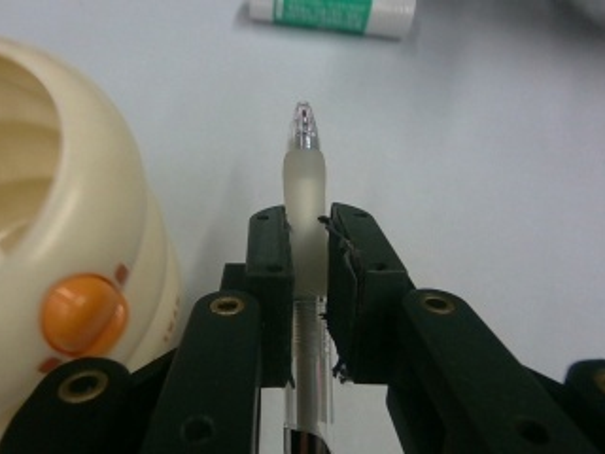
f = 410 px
Q: Please report the distance between the lens and the cream ringed holder near (57, 190). Answer in millimetres.
A: 79 mm
Q: Please report the distance between the lens and the surface at (592, 354). Answer in millimetres.
A: 185 mm
Q: Please report the distance between the lens and the surface at (492, 354). Answer in millimetres.
A: 60 mm
Q: Please report the distance between the lens and the surface at (526, 55). Answer in millimetres.
A: 269 mm
